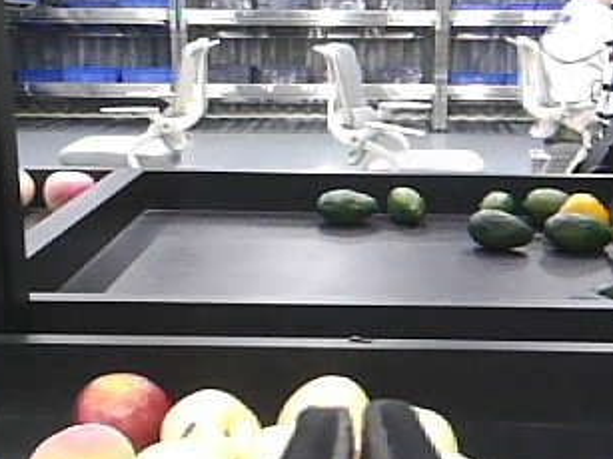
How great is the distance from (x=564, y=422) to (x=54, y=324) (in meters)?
0.493

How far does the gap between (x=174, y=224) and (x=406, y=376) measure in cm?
77.6

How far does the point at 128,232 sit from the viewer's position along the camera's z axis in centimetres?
150.5

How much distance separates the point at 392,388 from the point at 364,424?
76.2cm

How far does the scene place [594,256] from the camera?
139.1 centimetres

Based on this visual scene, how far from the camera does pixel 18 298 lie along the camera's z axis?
959 millimetres

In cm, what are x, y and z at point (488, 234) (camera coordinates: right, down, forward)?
(25.9, 0.8, 140.1)

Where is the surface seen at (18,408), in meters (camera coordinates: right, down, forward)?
(-0.256, 0.160, 0.896)

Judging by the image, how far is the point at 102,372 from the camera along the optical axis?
0.880m

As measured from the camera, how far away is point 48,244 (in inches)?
46.93

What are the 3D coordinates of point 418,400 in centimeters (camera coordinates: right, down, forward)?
(9.8, 15.1, 86.4)

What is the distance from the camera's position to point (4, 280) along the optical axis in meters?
0.935

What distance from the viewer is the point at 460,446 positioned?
2.700 ft

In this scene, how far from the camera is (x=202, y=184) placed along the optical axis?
166.2cm

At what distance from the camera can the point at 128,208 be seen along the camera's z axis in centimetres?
156.0

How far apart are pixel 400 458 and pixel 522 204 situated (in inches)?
60.94
